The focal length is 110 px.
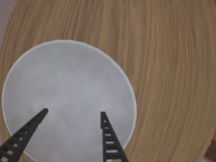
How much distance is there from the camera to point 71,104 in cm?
15.0

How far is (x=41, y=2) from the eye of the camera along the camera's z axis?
13.5 centimetres

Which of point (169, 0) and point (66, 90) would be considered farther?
point (169, 0)

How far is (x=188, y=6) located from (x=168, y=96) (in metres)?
0.265

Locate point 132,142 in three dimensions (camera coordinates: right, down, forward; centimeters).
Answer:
(4.7, 11.4, 17.6)

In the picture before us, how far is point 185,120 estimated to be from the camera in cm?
20.0

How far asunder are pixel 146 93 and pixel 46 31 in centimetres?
19.4

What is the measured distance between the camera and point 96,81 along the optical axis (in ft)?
0.479

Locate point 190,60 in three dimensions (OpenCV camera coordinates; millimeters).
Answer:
(186, -46, 194)

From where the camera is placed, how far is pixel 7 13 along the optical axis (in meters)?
0.332

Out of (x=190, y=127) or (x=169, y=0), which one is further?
(x=190, y=127)

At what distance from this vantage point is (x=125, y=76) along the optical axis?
11.3cm

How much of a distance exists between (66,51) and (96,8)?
0.099 metres

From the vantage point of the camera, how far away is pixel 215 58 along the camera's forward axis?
0.223 m

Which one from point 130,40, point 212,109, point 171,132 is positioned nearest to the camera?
point 130,40

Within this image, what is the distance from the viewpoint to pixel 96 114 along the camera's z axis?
6.14 inches

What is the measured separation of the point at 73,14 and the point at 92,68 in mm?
99
